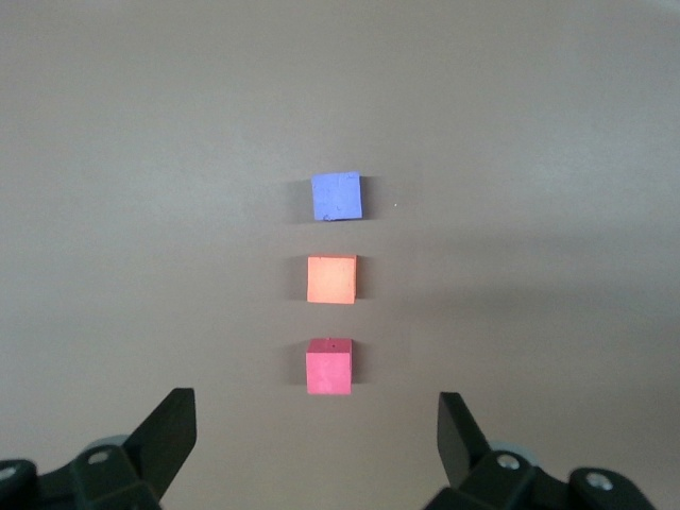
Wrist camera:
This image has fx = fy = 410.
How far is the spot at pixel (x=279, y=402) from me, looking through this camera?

0.628 m

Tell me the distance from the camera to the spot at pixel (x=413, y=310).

0.602 m

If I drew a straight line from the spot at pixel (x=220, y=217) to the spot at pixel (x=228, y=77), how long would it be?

0.196 m

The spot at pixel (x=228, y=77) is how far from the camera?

0.572 m

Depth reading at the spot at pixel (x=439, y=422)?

0.153 m

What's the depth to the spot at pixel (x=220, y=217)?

0.597 m

